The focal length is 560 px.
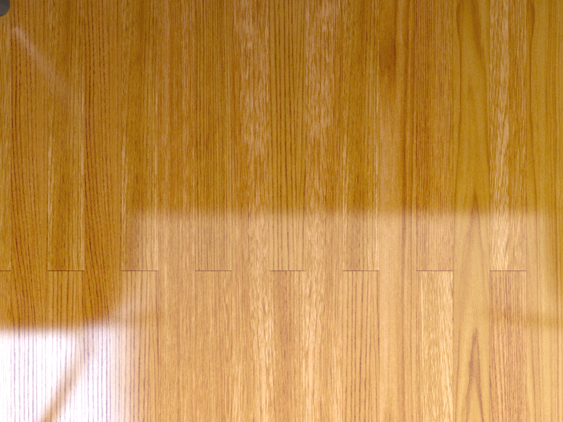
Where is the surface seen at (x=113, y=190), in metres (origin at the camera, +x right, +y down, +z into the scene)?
(-0.12, -0.01, 0.39)

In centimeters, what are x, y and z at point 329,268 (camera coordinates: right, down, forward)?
(3, 4, 39)

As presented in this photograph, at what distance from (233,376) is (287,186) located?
140mm

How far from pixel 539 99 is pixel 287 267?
215 millimetres

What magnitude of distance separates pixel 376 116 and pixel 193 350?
0.21 m

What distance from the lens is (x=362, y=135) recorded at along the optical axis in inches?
15.4

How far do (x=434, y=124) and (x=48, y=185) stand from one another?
0.91ft

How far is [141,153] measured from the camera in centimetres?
39

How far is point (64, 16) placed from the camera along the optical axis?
1.29ft

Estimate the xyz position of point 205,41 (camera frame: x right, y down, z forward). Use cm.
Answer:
(-5, -12, 39)

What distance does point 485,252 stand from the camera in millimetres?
392

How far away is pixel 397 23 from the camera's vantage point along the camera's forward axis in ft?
1.28

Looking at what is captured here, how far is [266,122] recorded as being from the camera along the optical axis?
15.4 inches

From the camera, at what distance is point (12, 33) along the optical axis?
393mm

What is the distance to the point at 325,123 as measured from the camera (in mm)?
392

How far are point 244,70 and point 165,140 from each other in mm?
75

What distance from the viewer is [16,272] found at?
39 cm

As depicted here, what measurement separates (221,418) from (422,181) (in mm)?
220
